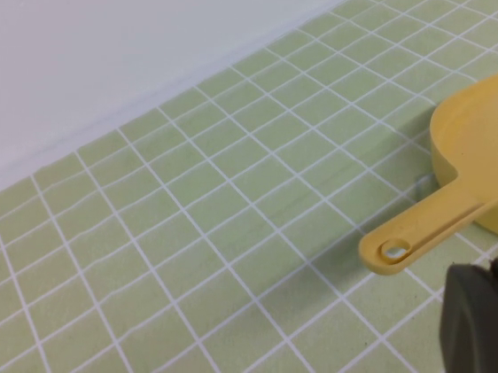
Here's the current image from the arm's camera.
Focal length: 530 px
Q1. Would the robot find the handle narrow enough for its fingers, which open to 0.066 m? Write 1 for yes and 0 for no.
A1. 1

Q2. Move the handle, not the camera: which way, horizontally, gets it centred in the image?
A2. left

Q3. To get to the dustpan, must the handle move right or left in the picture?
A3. right

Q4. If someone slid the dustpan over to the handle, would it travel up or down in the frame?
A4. down

